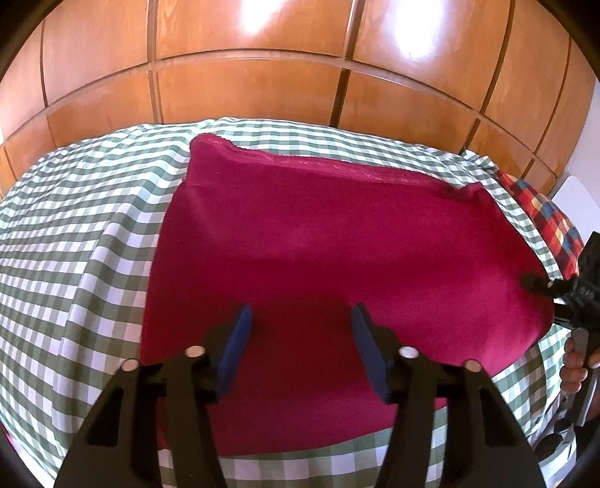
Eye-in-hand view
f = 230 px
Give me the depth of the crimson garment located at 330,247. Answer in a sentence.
The camera sees the crimson garment located at 330,247 at a depth of 155 mm.
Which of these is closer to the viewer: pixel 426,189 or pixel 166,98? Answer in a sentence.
Of the two, pixel 426,189 and pixel 166,98, the one nearest the camera is pixel 426,189.
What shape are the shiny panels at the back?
Roughly rectangular, looking curved through the lens
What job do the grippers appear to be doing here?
Handling or folding a piece of cloth
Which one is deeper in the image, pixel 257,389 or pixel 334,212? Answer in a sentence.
Given pixel 334,212 and pixel 257,389, the farther one from the lens is pixel 334,212.
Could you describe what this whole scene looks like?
A dark red piece of fabric lies spread out on a green and white checked cloth, with glossy wooden panels behind it. Black gripper jaws reach in from the bottom, and another black gripper held by a hand is at the right edge. A bit of red plaid cloth shows near the right side.
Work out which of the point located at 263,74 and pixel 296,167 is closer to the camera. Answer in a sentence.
Between the point located at 263,74 and pixel 296,167, the one that comes first in depth is pixel 296,167.
